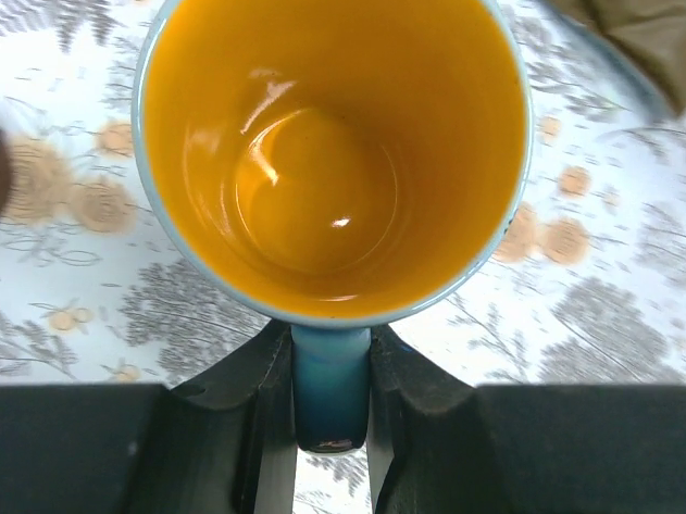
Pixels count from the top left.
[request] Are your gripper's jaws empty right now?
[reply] No, they are closed around a handle.
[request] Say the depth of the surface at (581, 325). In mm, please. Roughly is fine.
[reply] 282
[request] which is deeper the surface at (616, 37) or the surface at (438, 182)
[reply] surface at (616, 37)
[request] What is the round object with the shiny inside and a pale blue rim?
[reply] A mug
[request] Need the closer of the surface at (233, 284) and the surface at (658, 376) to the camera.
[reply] surface at (233, 284)
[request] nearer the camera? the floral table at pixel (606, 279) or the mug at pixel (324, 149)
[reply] mug
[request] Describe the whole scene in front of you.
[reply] My two dark jaws are gripping the handle of a light blue mug with a glossy yellow-orange inside. Below it is a white surface patterned with grey plants and tan flowers. A brownish object is partly visible at the top right, and the edge of something dark shows at the left.
